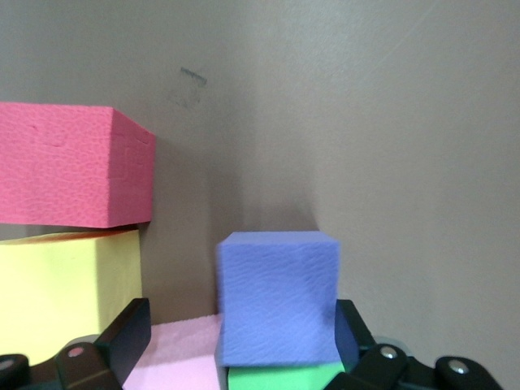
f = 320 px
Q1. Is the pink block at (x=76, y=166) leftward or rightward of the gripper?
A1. That's left.

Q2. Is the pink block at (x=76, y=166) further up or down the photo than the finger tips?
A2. In the photo, the pink block at (x=76, y=166) appears further up.

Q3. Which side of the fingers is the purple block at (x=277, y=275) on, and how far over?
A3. 1.7 centimeters right, more or less.

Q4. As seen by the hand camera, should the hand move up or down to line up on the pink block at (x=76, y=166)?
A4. The gripper should go up.

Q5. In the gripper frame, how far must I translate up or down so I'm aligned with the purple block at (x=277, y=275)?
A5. You need 2.6 centimeters up.

